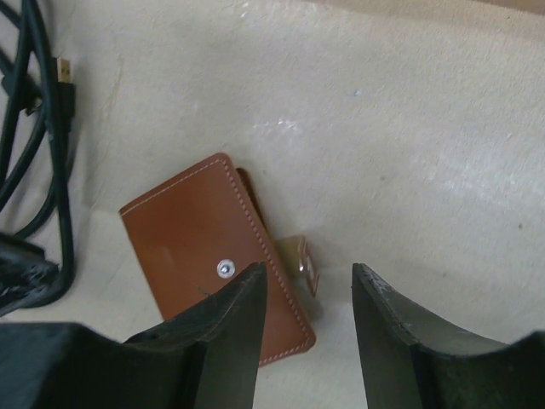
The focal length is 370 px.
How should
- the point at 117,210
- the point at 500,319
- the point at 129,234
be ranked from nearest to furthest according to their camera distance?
the point at 500,319, the point at 129,234, the point at 117,210

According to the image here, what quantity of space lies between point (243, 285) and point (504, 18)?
16.3 centimetres

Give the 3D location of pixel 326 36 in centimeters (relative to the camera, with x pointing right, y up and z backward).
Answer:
(2.7, 8.3, -18.1)

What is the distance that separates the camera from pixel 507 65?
158 mm

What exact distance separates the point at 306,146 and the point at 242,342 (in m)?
0.118

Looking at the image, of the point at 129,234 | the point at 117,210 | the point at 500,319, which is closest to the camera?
the point at 500,319

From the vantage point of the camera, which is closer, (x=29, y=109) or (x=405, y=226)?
(x=405, y=226)

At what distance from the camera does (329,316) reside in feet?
0.629

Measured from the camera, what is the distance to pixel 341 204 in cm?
18.5

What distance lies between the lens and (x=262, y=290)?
125mm

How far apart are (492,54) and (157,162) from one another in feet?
0.586

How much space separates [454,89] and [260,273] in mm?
124

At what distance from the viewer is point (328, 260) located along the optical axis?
0.189 metres

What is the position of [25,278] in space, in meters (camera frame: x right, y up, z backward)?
(-0.095, -0.029, -0.153)

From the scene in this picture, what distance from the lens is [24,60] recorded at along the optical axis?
0.216 m

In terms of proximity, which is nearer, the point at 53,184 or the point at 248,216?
the point at 248,216

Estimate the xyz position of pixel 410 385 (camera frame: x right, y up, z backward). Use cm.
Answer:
(2.3, -3.0, -5.9)

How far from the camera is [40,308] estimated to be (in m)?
0.246

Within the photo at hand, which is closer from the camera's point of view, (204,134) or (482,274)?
(482,274)

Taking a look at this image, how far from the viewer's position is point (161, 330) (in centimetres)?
8.0

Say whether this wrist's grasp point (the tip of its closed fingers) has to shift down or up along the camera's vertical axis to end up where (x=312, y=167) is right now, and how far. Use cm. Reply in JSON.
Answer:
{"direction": "up", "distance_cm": 4.7}

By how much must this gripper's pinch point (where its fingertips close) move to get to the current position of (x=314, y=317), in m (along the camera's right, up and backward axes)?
(0.008, -0.032, -0.047)

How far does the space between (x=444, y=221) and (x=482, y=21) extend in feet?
0.306

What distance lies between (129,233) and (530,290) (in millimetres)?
201

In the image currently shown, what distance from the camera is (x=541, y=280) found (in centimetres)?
16.0

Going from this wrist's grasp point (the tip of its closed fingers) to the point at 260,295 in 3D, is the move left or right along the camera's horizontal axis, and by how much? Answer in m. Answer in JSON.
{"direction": "left", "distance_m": 0.018}

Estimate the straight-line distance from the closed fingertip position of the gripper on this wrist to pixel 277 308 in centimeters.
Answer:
4.0
